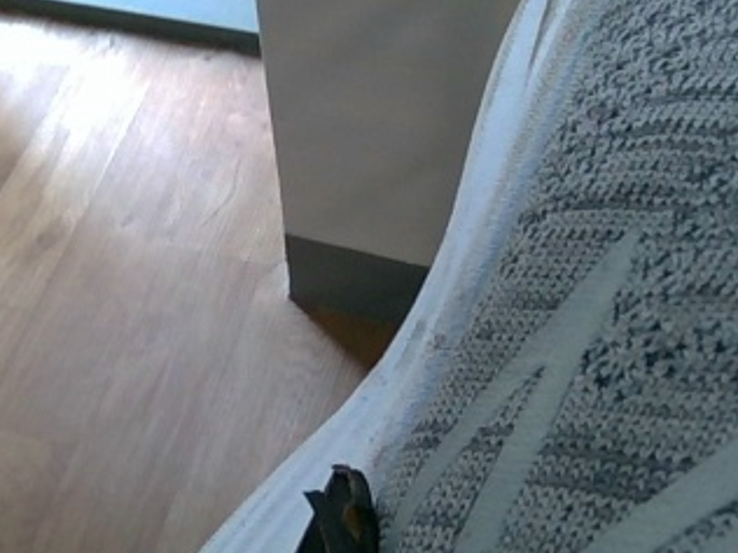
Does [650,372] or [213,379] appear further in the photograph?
[213,379]

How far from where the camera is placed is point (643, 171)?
3.73 inches

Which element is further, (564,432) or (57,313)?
(57,313)

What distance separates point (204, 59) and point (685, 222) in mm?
1194

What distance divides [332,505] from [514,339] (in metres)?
0.024

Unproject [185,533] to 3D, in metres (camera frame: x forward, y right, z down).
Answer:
(0.854, -0.172, 0.240)

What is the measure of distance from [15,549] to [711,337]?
884mm

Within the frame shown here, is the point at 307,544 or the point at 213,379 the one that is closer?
the point at 307,544

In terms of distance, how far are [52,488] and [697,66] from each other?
88.0cm

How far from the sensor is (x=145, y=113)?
1.168 metres

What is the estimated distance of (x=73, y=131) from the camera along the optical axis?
114.9cm

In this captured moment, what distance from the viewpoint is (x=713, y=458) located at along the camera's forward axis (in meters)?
0.070

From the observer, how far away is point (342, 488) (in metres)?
0.095

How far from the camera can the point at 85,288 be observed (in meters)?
1.015

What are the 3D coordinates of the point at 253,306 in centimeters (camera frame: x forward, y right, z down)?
(100.5, -12.6, 3.3)

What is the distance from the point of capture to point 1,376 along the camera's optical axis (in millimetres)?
950

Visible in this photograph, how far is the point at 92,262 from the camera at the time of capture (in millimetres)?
1034

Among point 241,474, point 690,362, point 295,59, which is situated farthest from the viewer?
point 241,474

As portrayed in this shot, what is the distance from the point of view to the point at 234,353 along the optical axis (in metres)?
0.970

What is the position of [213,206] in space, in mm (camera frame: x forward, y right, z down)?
(1084, -183, -82)

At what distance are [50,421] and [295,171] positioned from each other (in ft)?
1.270

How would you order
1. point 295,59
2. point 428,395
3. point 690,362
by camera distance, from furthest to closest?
point 295,59 → point 428,395 → point 690,362

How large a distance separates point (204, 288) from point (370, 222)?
0.306 metres
